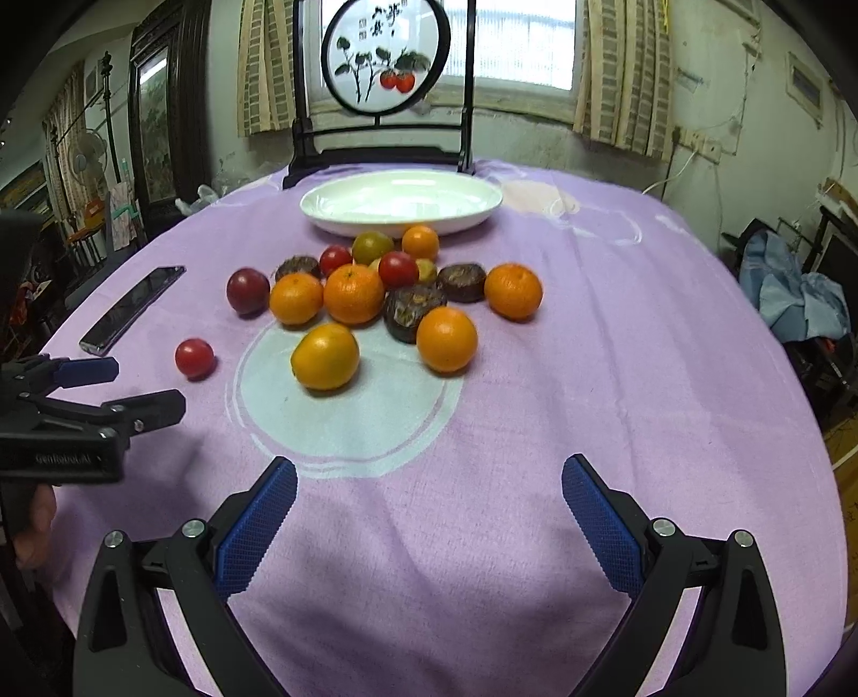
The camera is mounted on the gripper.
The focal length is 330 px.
I need the lone red tomato @ (193, 358) at the yellow-orange fruit @ (325, 355). Do I move it left or right in the picture?
right

Hey, can you tell me if the yellow-orange fruit @ (325, 355) is narrower than 20 mm?
No

How far should the dark red tomato @ (247, 290) move left/right, up/down and forward/back, in the camera's frame, to reach where the lone red tomato @ (193, 358) is? [mm] Count right and down and forward as positive.
-18, +55, -43

